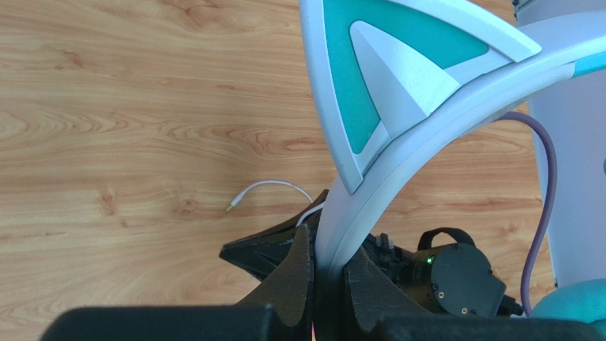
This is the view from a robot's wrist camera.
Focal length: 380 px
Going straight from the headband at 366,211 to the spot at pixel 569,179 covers 82 cm.
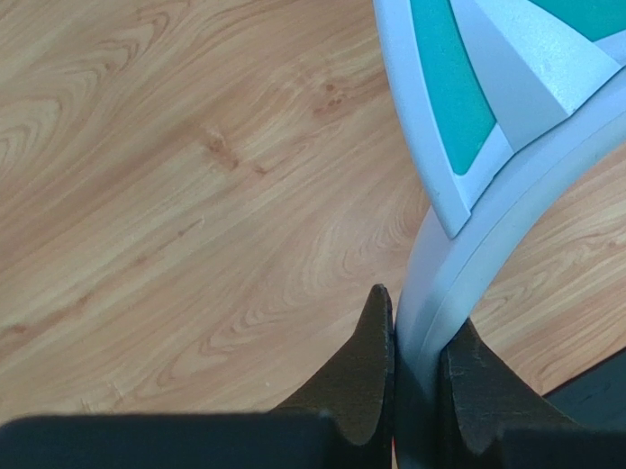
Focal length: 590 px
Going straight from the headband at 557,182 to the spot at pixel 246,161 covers 37 cm.
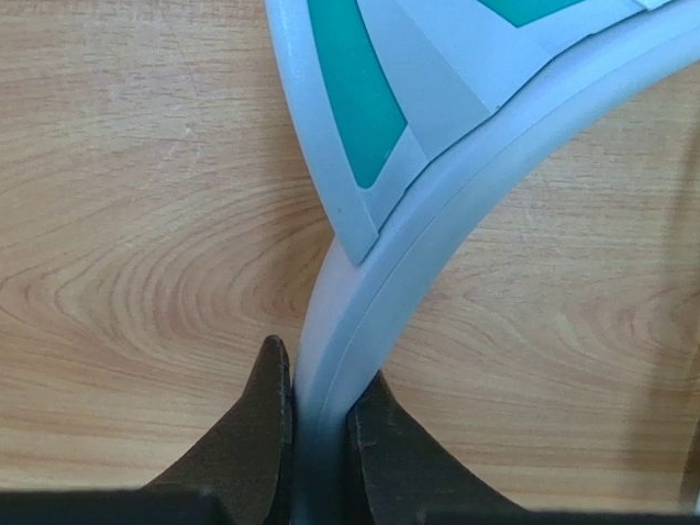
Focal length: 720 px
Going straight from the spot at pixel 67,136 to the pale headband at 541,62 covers 10 cm.
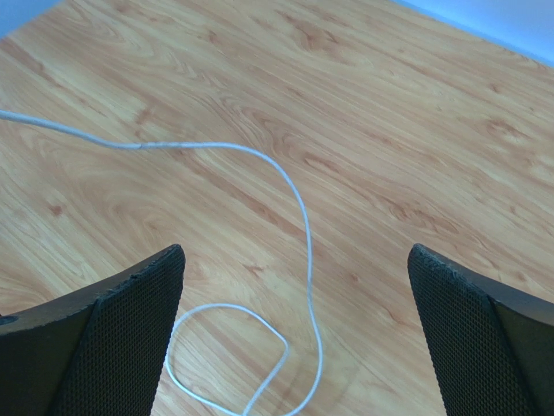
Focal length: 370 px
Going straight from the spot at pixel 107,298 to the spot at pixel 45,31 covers 72 cm.
